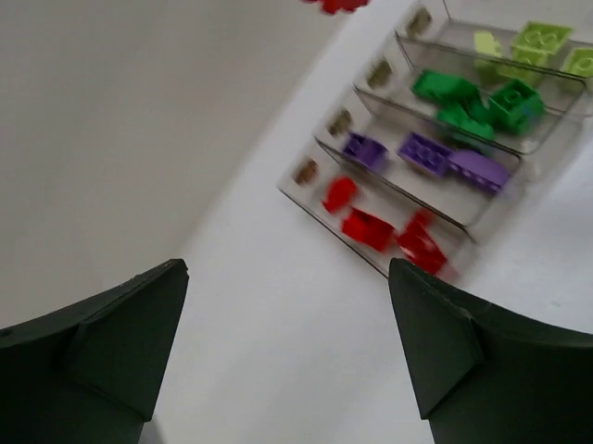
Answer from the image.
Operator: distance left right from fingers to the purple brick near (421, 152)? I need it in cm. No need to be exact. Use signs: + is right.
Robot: 14
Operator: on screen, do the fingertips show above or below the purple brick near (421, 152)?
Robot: below
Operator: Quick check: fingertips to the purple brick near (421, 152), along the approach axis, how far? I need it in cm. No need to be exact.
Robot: 24
